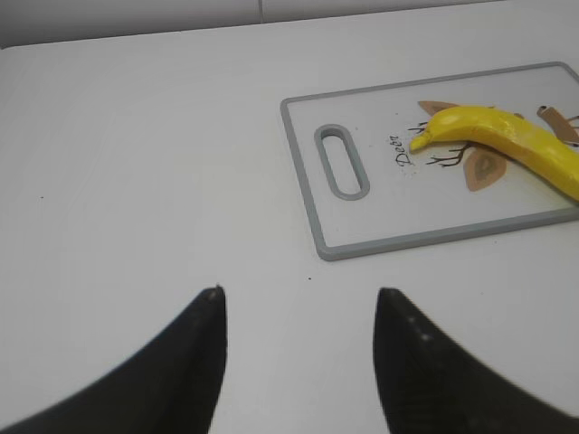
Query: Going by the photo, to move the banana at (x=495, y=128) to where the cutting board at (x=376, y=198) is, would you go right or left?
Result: Left
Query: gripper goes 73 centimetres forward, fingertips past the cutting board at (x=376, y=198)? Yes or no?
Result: Yes
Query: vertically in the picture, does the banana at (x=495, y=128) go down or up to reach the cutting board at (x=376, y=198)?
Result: Down
